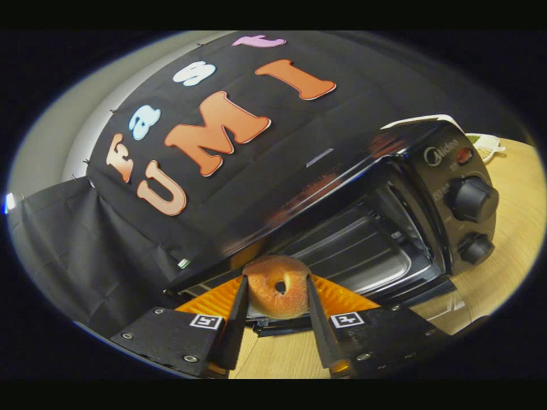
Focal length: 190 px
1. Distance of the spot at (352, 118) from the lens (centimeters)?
Approx. 55.8 cm
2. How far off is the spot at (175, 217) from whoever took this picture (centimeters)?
Approx. 83.6 cm
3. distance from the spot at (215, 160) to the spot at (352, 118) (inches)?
Approx. 21.8 in
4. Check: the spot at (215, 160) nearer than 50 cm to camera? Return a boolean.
False
